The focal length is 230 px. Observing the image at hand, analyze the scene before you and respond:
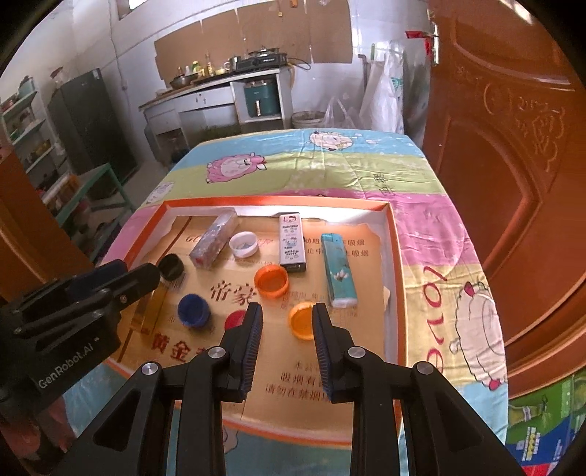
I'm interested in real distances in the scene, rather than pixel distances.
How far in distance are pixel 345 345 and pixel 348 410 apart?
0.326 feet

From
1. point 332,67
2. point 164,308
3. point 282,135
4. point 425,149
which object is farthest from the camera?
point 332,67

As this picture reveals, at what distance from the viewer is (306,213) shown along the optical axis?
260mm

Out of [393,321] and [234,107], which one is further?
[234,107]

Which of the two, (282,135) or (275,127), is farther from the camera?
(275,127)

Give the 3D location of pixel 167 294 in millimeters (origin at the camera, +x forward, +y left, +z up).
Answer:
(215, 130, -46)

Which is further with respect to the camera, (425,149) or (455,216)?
(425,149)

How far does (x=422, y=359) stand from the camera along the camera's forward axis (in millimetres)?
149

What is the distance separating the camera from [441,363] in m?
0.143

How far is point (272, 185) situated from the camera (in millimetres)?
329

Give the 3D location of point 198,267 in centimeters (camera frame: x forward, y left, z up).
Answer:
(23.2, 9.8, -1.8)

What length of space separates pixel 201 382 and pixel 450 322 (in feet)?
0.683

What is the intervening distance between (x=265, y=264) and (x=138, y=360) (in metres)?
0.171

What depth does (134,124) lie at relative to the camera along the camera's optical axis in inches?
73.72

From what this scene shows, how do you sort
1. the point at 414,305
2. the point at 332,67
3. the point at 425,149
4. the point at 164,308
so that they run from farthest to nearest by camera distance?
the point at 332,67 → the point at 425,149 → the point at 164,308 → the point at 414,305

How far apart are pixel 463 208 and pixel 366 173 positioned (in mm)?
476

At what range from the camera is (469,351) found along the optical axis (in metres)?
0.142

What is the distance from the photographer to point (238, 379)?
70 millimetres

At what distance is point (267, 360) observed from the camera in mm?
167

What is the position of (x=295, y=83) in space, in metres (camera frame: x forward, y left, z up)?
(1.469, -0.050, 1.361)

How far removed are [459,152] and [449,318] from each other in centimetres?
64.7

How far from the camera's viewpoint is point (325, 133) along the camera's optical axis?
44.9 cm

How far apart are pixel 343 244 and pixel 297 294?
69 millimetres
